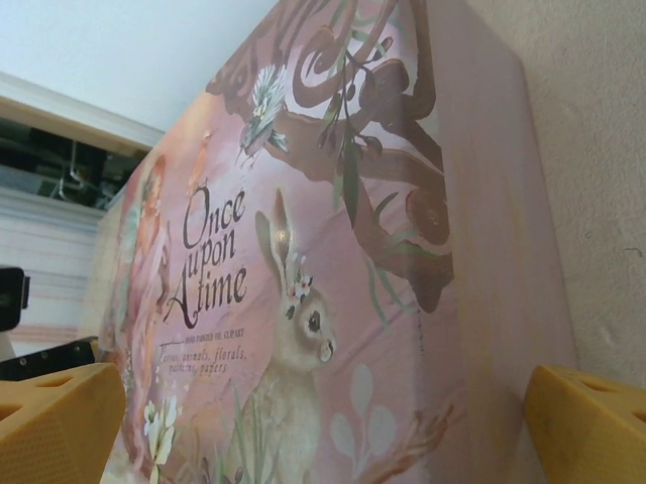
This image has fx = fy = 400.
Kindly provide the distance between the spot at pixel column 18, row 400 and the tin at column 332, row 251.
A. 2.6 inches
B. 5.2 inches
A. 2.6 inches

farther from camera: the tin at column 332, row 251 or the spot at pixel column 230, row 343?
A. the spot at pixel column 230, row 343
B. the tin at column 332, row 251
A. the spot at pixel column 230, row 343

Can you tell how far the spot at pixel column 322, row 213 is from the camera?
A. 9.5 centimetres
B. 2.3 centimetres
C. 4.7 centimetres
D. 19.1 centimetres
A. 9.5 centimetres

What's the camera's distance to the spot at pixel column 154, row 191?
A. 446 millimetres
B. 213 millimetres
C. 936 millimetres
B. 213 millimetres

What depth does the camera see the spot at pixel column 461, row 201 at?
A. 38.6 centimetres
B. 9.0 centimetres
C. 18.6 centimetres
B. 9.0 centimetres

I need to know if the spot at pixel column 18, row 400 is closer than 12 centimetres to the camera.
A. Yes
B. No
A. Yes

